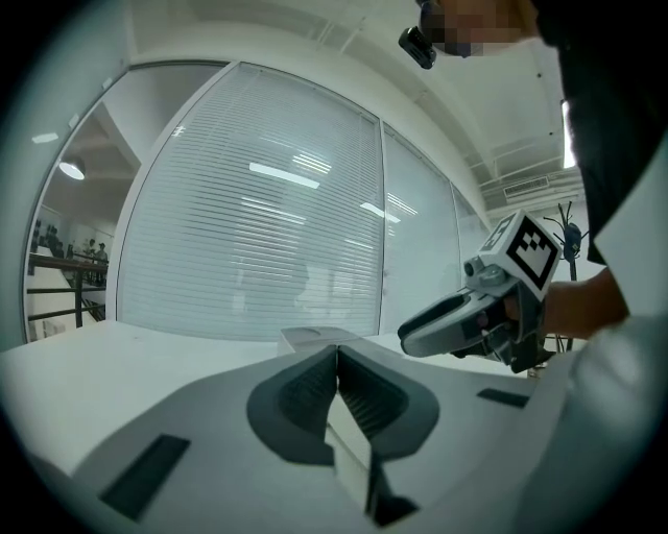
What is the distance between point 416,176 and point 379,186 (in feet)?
1.711

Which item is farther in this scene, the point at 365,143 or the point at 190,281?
the point at 365,143

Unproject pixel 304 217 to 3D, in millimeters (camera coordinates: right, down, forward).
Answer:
(-125, -202, 616)

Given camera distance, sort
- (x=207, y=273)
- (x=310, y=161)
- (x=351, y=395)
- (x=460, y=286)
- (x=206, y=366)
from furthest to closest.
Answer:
(x=460, y=286)
(x=310, y=161)
(x=207, y=273)
(x=206, y=366)
(x=351, y=395)

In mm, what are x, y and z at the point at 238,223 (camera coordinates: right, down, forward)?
(-339, -154, 494)

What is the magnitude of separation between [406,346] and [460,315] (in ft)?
0.203

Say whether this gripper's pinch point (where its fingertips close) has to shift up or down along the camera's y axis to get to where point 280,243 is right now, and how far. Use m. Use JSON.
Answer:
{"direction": "up", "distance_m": 0.141}

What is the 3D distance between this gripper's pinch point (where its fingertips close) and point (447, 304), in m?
0.162

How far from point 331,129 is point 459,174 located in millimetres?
1987

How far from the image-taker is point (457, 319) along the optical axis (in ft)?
0.381

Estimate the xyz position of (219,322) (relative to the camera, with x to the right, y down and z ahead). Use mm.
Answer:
(-381, 185, 438)

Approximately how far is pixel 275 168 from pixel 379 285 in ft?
2.355

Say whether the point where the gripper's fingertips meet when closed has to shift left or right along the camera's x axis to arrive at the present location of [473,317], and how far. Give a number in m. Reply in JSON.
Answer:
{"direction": "right", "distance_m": 0.113}

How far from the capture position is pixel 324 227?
2.149 feet

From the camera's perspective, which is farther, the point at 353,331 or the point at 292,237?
the point at 353,331

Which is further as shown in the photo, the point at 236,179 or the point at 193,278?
the point at 236,179

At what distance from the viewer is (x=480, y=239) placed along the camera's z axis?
5.758 ft

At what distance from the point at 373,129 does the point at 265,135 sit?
789 millimetres

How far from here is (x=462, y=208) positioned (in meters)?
1.520

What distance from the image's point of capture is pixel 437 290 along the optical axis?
104.6cm

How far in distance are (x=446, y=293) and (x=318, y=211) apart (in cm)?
116.3

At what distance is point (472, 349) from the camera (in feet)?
0.476

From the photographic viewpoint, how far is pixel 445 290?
3.632ft

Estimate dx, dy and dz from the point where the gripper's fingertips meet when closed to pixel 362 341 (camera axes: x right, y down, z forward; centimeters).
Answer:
(5.4, 11.3, 22.0)

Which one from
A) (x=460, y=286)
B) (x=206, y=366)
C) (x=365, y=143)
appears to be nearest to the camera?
(x=206, y=366)

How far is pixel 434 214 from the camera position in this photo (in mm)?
1127

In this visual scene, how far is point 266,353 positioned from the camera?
1.350 feet
